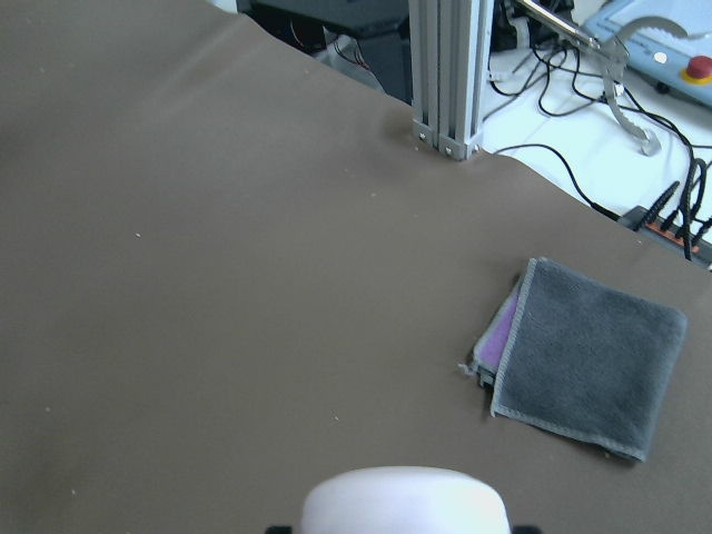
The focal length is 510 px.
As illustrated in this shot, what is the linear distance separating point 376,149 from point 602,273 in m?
0.248

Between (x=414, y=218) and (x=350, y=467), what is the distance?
227mm

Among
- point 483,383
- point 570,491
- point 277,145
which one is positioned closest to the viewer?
point 570,491

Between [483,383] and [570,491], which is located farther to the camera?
[483,383]

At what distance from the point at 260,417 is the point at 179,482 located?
0.074m

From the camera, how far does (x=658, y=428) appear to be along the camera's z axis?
35.5cm

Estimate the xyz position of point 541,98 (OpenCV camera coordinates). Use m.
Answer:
(0.244, -0.222, 0.684)

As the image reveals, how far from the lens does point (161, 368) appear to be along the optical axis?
437mm

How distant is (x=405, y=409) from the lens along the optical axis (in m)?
0.389

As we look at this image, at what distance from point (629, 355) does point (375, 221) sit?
0.238 metres

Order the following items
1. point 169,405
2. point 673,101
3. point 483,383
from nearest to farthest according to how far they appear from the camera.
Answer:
1. point 483,383
2. point 169,405
3. point 673,101

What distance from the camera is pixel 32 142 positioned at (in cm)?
62.5

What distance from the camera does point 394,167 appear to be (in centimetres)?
51.9

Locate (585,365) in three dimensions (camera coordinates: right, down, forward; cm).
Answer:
(16.8, 7.4, 37.8)

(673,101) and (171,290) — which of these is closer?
(171,290)

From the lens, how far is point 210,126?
23.38 inches

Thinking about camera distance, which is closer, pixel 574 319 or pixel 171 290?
pixel 574 319

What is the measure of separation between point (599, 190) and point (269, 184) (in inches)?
14.67

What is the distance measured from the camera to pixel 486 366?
390 millimetres

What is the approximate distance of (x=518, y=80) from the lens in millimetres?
708

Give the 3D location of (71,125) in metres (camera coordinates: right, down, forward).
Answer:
(-0.352, -0.173, 0.633)

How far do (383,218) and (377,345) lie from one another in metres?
0.129

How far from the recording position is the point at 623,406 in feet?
1.169
